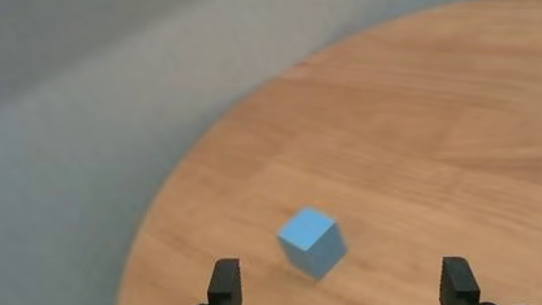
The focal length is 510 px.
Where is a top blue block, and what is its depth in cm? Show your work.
Position in the image: (306, 227)
Opposite edges: (289, 243), (320, 213)
Size in the image = sqrt((320 - 289)^2 + (243 - 213)^2) = 43 px
True size: about 2.9 cm
Depth = focal length * true size / size in the image = 510 * 2.9 / 43 = 34.4 cm
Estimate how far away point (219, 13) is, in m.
0.537
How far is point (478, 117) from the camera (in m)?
0.424
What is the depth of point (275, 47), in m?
0.590
